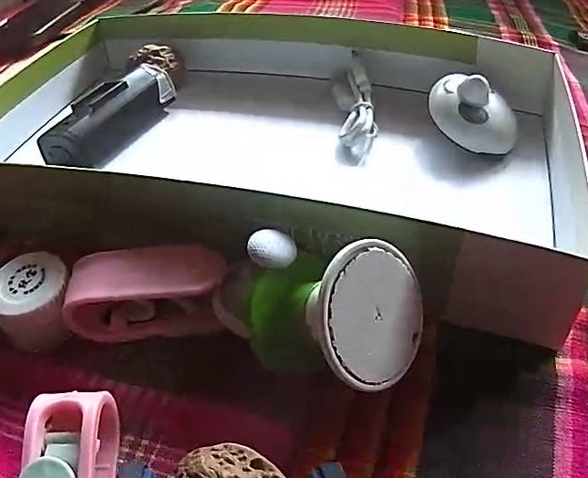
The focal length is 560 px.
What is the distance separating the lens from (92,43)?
0.29m

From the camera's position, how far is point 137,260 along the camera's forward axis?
152mm

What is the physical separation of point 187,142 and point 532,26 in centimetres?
28.4

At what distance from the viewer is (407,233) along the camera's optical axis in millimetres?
143

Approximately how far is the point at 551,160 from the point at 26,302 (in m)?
0.21

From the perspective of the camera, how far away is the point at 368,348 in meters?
0.12

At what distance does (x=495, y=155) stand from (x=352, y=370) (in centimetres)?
14.4

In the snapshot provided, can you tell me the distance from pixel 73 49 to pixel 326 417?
0.24 metres

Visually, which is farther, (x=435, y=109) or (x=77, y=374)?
(x=435, y=109)

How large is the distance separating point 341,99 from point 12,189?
146mm

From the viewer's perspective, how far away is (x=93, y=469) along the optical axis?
0.357ft

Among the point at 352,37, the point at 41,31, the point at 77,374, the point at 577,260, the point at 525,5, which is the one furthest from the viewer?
the point at 525,5

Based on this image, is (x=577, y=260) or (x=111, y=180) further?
(x=111, y=180)

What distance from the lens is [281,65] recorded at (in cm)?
28.0

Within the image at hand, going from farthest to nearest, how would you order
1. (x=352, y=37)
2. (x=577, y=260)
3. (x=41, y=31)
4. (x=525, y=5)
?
(x=525, y=5), (x=41, y=31), (x=352, y=37), (x=577, y=260)

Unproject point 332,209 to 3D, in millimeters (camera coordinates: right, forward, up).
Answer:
(10, 145, 8)

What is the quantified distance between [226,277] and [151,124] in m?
0.13

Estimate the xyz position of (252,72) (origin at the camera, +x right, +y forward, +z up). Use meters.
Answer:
(-0.020, 0.287, 0.088)

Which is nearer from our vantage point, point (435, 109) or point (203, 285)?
point (203, 285)

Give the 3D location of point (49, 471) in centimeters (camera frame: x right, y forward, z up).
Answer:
(-5.2, 10.4, -4.8)

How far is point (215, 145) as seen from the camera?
9.30 inches

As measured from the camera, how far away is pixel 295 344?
0.14 m

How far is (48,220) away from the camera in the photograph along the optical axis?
0.18m
